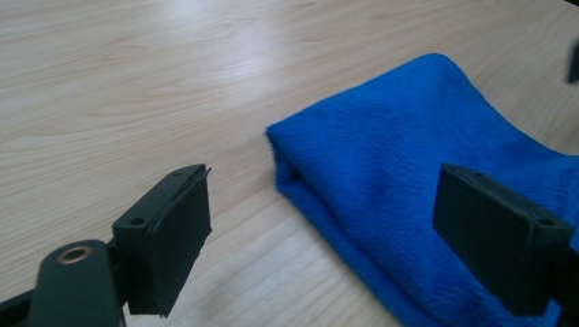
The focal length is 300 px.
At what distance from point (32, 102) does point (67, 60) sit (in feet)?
0.144

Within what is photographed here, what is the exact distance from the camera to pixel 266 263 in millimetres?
137

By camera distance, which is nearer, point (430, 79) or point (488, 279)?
point (488, 279)

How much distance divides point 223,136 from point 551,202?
0.574 ft

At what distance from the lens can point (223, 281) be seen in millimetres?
131

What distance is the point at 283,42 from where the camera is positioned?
0.248m

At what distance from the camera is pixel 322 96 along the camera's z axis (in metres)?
0.213

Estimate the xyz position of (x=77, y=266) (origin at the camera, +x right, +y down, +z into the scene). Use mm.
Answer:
(-40, 19, 56)

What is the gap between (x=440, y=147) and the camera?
6.45 inches

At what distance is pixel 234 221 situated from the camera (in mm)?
148

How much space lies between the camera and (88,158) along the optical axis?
0.160 m

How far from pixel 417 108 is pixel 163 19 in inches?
8.52

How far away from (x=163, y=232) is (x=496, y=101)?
263 millimetres

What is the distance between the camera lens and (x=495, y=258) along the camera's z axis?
0.073m

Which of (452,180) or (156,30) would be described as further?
(156,30)

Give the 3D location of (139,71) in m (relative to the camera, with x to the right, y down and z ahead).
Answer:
(-0.105, -0.065, 0.207)

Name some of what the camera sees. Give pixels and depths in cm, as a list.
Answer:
- cloth [389,172]: 14.2 cm

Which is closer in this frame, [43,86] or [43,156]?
[43,156]
